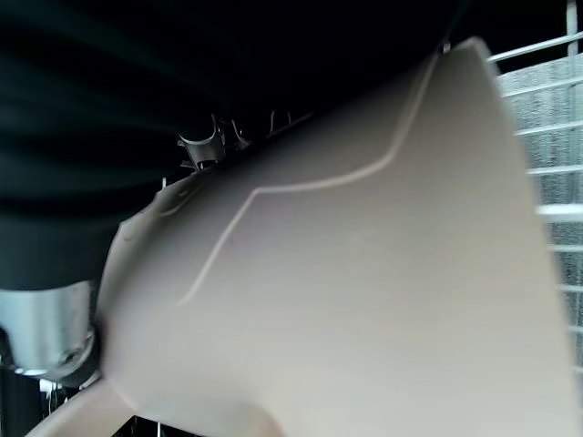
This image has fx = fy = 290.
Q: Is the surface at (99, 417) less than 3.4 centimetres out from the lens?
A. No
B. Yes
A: A.
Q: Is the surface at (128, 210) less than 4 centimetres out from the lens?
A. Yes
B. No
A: B.
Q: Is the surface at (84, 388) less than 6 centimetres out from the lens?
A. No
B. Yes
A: A.
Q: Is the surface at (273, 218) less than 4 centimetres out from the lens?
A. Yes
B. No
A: B.
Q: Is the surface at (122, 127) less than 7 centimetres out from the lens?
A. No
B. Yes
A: B.
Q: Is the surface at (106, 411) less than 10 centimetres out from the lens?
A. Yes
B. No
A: A.
